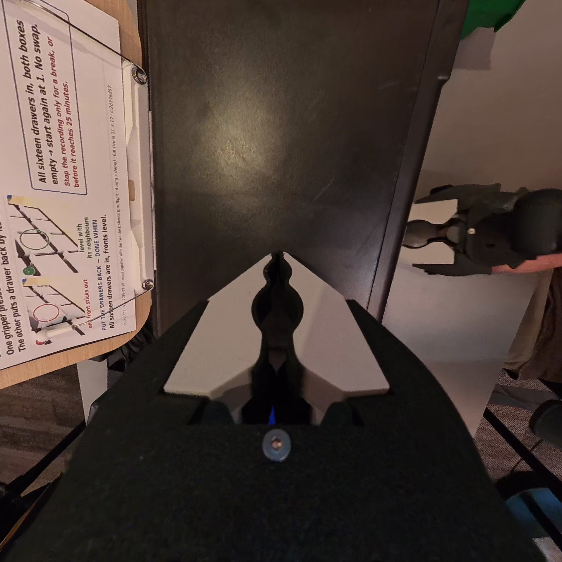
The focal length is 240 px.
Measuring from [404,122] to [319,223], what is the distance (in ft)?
0.224

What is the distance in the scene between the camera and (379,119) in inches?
5.05

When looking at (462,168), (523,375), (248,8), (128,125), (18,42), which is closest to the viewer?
(248,8)

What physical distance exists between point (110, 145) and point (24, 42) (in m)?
0.069

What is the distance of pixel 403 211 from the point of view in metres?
0.140

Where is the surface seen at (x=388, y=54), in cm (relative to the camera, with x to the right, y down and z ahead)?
(5.5, -11.5, 12.0)

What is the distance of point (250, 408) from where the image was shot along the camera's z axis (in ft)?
0.458

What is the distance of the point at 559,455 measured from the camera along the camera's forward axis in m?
1.150

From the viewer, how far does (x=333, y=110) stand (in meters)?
0.129

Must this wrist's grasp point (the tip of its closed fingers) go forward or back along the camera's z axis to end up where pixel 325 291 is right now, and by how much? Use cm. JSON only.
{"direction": "back", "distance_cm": 5.1}

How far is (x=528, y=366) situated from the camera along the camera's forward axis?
458 mm

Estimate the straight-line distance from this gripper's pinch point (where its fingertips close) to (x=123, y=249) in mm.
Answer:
183

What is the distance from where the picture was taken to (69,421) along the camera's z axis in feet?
4.450

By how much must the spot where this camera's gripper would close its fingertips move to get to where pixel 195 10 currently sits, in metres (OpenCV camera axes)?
(-0.045, -0.126, -0.030)

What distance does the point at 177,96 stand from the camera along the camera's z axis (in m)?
0.134

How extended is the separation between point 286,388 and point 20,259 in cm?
22.8

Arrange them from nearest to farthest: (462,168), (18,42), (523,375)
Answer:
(18,42), (462,168), (523,375)

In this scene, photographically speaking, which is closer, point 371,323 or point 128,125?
point 371,323

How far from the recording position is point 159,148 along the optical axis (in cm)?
14.2

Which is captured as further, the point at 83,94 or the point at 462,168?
the point at 462,168

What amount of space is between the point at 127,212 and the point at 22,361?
0.156 meters

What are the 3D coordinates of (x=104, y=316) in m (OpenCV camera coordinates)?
(-0.181, 0.036, 0.241)

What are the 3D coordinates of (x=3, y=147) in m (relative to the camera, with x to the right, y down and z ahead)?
(-0.195, -0.093, 0.165)

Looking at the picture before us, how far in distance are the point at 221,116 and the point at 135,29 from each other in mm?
180

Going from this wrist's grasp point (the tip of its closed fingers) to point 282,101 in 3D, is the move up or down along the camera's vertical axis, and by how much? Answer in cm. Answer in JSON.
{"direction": "up", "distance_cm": 8.5}

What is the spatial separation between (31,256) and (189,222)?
0.148 m

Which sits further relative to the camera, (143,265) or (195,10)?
(143,265)
